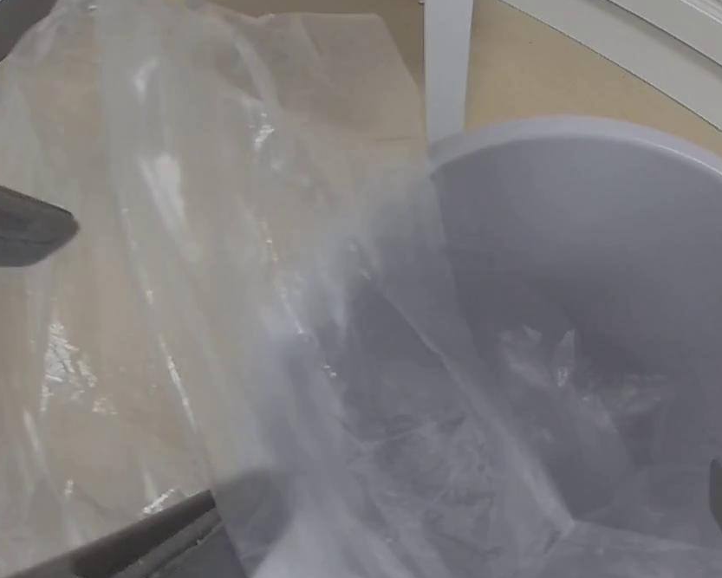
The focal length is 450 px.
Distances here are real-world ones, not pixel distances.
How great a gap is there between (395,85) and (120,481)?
1.602 feet

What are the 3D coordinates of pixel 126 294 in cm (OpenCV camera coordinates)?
(-23.7, 0.8, 45.1)

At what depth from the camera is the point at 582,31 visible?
18.60 inches

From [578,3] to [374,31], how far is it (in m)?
0.27

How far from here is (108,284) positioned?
45.7 centimetres

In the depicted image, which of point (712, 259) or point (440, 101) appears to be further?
point (440, 101)

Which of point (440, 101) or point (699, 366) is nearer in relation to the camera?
point (699, 366)

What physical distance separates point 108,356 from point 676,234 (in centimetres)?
47.2

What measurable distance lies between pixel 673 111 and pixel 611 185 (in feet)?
1.36

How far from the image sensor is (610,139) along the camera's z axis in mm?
150

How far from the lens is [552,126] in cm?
15.4

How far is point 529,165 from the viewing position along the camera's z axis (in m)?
0.17

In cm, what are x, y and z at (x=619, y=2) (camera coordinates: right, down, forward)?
(27.7, -33.0, 39.2)

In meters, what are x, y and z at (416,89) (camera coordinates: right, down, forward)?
(0.057, -0.229, 0.490)

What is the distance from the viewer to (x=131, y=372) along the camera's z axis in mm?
418

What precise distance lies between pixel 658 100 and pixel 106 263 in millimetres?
661

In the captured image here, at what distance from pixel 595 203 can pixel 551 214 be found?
20mm

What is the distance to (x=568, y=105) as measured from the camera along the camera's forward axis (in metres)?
0.45

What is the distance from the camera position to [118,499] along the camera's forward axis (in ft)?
1.23

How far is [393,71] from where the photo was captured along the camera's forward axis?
1.657 ft
